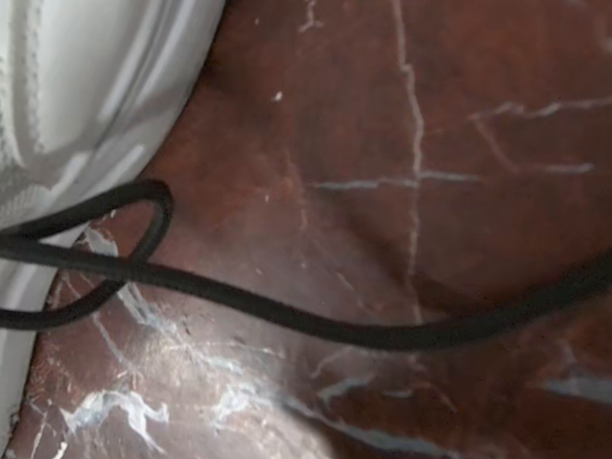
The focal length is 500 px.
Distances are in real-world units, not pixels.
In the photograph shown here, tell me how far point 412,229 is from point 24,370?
12.1 cm

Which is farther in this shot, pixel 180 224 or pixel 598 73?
pixel 180 224

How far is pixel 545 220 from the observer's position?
0.308 ft

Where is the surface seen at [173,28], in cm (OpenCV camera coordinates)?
(-2.5, -3.5, 9.1)

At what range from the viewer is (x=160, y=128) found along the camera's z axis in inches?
4.37

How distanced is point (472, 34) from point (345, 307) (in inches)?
2.01

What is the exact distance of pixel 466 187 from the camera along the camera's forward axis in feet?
0.320

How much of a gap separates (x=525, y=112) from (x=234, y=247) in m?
0.059

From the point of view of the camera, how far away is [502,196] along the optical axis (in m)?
0.096

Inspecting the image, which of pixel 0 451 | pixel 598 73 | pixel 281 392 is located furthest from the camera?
pixel 0 451

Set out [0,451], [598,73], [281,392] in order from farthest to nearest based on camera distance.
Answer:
1. [0,451]
2. [281,392]
3. [598,73]

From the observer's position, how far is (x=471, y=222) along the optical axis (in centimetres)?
9.8

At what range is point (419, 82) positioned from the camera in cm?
9.8

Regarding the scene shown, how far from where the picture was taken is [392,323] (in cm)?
10.4

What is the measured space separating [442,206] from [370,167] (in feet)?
0.047

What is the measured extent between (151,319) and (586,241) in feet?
0.299

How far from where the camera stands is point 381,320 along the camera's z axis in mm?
105

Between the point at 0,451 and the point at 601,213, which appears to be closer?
the point at 601,213

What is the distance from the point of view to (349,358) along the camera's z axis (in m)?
0.108

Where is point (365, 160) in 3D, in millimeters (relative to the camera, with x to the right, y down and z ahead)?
(10, -12, 103)

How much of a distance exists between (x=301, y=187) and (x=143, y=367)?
63 millimetres

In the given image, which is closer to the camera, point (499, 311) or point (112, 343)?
point (499, 311)

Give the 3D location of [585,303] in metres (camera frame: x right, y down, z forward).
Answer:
(0.042, 0.011, 0.093)
